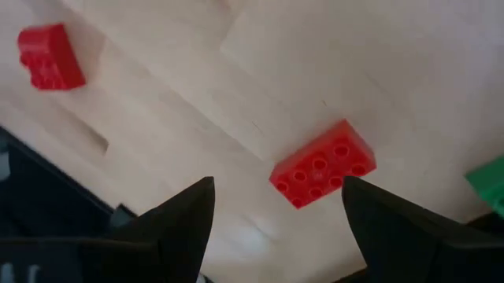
Told to pick the object farther right in the photo, which should the robot choose: the green block near (485, 177) or the red block near (336, 156)? Answer: the green block
Is the red block near (336, 156)'s center x pixel coordinate greater than the green block near (485, 177)'s? Answer: no
